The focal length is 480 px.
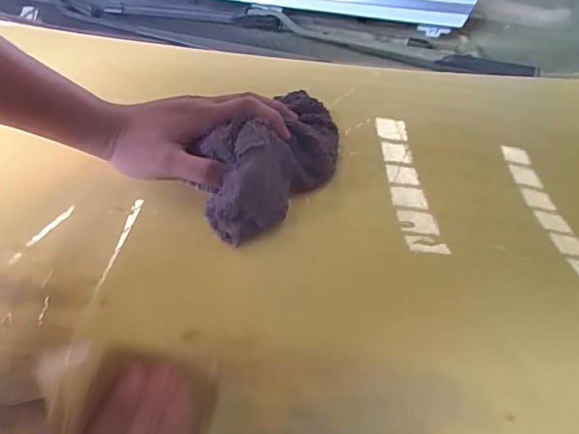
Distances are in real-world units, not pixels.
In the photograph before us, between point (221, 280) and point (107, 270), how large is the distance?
0.276 feet

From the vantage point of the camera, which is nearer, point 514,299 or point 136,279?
point 136,279

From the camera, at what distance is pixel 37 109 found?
36.4 centimetres

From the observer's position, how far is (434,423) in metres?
0.33

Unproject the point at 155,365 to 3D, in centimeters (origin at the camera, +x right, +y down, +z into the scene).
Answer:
(-8.6, 9.6, 30.5)

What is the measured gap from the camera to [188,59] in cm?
61.4

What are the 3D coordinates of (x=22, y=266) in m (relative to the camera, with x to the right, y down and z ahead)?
(-0.207, 0.039, 0.364)

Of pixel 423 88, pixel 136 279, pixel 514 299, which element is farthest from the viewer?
pixel 423 88

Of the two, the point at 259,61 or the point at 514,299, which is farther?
the point at 259,61

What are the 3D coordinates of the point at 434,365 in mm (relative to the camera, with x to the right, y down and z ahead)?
(104, 107, 356)

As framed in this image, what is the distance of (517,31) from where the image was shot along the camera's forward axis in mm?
793

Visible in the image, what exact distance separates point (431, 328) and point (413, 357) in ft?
0.11

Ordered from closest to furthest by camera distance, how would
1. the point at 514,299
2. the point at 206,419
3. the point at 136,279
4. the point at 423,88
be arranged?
the point at 206,419 → the point at 136,279 → the point at 514,299 → the point at 423,88

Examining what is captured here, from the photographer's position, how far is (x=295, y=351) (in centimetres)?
34.2

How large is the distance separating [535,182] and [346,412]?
1.311 ft

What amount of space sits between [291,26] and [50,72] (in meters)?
0.43

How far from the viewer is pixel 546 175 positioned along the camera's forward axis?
23.31 inches

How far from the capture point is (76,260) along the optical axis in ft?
1.17

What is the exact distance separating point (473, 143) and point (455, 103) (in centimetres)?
5.7

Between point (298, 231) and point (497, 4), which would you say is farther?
point (497, 4)

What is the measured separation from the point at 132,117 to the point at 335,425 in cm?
29.1

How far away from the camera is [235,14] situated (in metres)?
0.73

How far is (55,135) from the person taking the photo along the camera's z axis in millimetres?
386
